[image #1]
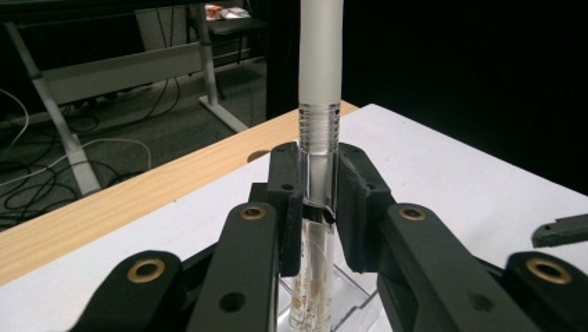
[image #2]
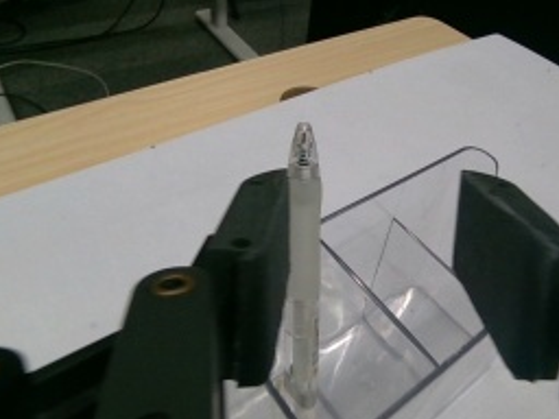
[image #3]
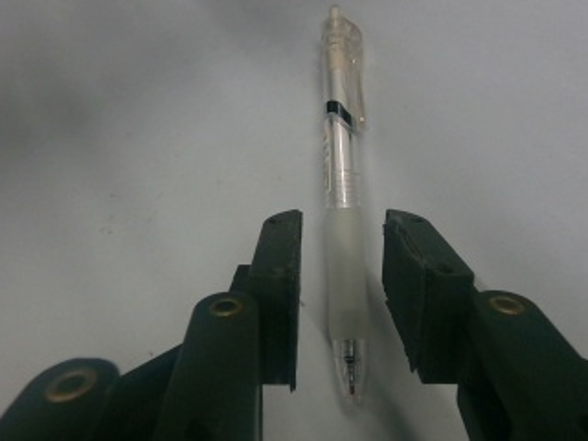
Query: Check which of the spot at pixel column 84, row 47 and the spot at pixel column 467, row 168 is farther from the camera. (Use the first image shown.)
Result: The spot at pixel column 84, row 47.
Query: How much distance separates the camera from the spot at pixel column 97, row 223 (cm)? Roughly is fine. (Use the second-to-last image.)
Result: The depth is 29 cm.
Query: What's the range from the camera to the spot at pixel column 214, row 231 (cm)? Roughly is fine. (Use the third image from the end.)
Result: Somewhere near 32 cm.
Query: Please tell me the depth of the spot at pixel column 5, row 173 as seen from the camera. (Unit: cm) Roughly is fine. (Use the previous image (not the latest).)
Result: Maybe 34 cm.
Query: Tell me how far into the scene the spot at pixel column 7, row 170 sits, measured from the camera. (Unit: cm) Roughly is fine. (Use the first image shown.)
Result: It's roughly 134 cm from the lens.
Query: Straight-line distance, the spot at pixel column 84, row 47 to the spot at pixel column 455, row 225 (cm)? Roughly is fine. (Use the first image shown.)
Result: 172 cm or so.
